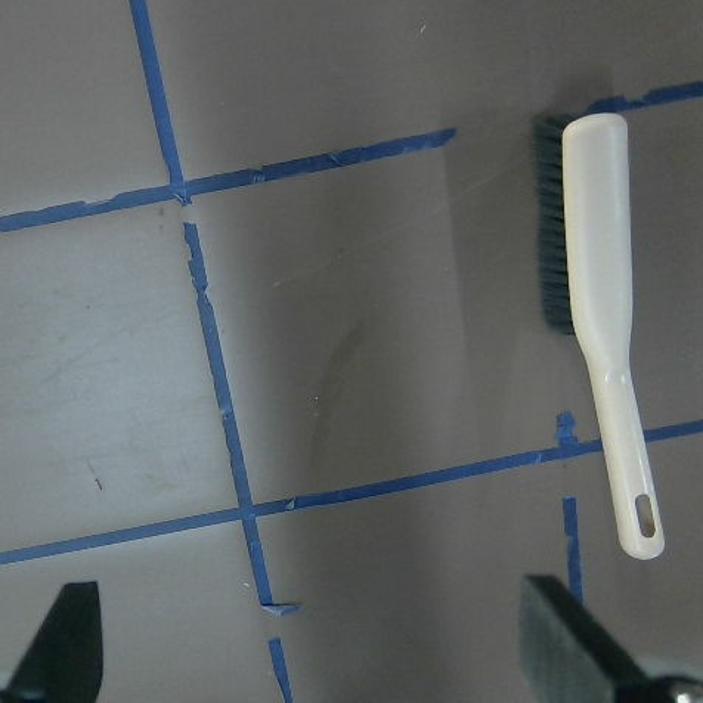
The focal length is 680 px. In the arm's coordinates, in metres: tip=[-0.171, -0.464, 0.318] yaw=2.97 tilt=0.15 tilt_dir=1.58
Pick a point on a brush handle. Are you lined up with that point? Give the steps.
Brush handle: pixel (597, 223)
Going straight down, the gripper lands at: (257, 318)
Gap right in the image: about 0.207 m
Gap up in the image: about 0.067 m
Image right, in the arm's axes = (cos(yaw), sin(yaw)) = (cos(2.97), sin(2.97)) = (-0.985, 0.171)
Image up, in the arm's axes = (-sin(yaw), cos(yaw)) = (-0.171, -0.985)
Move = gap right * image right + gap up * image up = 0.207 * (-0.985, 0.171) + 0.067 * (-0.171, -0.985) = (-0.215, -0.031) m
Target = tip + move = (-0.171, -0.464) + (-0.215, -0.031) = (-0.386, -0.495) m
Length of the move = sqrt((-0.215)^2 + (-0.031)^2) = 0.217 m
Lined up (within 0.02 m)? 0.217 >= 0.02, so no
